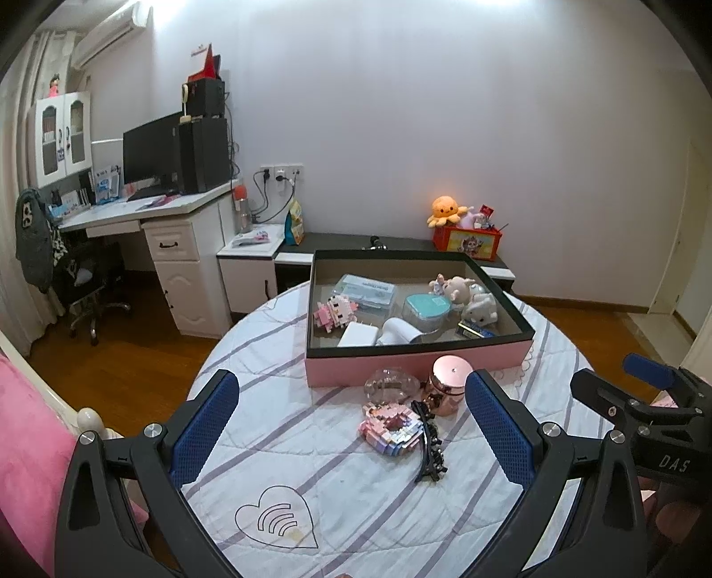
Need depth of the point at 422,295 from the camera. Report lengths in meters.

0.374 m

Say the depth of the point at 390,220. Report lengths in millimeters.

1462 mm

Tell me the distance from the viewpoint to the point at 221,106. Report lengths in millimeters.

1044 mm

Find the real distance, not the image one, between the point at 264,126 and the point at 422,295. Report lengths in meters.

1.341 m

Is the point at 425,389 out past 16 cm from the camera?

yep

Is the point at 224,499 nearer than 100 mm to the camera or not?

nope

